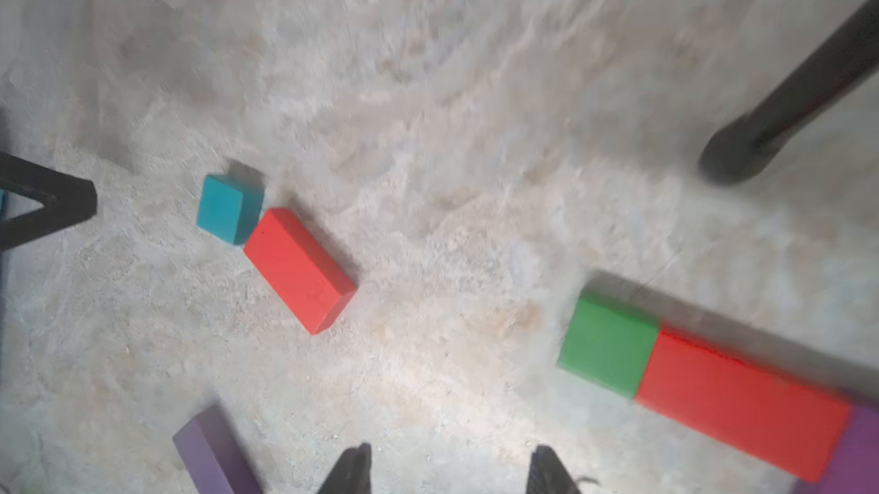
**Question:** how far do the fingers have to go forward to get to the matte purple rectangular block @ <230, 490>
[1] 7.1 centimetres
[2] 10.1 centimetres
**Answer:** [2] 10.1 centimetres

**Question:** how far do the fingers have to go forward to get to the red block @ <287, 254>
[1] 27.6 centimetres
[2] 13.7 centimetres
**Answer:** [2] 13.7 centimetres

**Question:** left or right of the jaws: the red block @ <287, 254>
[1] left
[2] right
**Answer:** [1] left

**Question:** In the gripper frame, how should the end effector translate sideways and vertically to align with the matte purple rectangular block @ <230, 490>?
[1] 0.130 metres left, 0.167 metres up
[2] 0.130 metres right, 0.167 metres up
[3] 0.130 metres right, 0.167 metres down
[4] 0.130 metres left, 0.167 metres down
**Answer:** [4] 0.130 metres left, 0.167 metres down

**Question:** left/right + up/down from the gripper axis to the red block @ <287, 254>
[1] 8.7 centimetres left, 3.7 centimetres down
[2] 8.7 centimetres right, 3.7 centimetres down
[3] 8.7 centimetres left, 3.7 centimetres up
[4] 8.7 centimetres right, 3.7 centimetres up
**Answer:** [1] 8.7 centimetres left, 3.7 centimetres down

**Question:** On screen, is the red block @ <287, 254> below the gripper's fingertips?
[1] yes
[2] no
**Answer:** [2] no

